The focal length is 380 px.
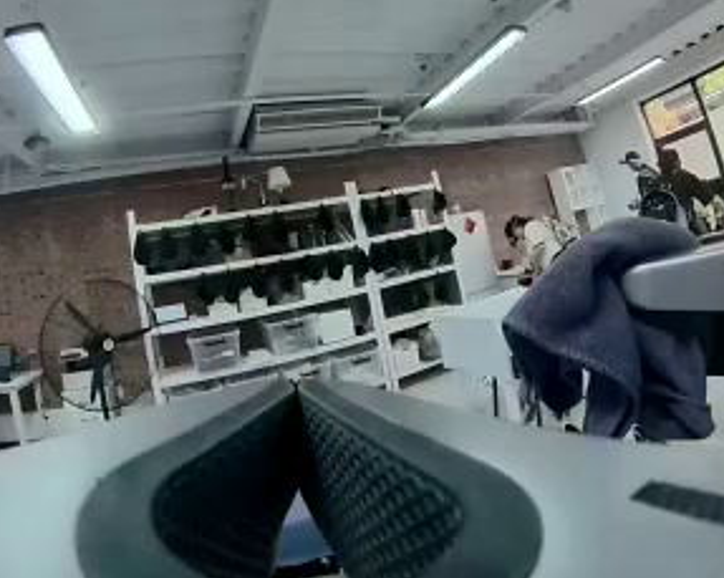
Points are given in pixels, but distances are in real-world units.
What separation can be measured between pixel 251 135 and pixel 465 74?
6.606ft

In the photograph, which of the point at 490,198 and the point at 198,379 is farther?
the point at 490,198

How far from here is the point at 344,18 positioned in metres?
2.187

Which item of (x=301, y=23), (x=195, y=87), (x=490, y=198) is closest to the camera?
(x=301, y=23)

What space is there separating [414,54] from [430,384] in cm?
301.2

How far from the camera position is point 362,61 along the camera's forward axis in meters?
2.851

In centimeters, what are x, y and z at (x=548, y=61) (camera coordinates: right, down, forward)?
(218.4, -238.5, 361.9)

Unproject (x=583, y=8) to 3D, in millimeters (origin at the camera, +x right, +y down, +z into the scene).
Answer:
(2065, -2281, 2587)

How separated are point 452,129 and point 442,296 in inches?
81.33

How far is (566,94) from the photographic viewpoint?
14.106ft

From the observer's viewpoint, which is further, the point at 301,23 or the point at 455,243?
the point at 455,243

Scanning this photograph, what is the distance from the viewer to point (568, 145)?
5.724 metres

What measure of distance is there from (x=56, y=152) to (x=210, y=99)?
1.767 metres

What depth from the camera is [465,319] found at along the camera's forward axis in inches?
94.99

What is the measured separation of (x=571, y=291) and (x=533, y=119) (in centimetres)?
606.4

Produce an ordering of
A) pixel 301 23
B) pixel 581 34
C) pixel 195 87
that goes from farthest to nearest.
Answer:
pixel 581 34 > pixel 195 87 > pixel 301 23

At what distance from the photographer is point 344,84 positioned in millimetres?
3197

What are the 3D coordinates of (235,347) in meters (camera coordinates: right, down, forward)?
(-0.990, 0.490, 2.981)

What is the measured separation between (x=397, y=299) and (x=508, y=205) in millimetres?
2319

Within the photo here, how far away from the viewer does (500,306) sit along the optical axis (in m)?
2.457

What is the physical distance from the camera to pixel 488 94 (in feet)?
13.965

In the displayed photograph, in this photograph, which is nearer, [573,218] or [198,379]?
[198,379]

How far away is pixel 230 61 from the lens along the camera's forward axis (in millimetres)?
2362
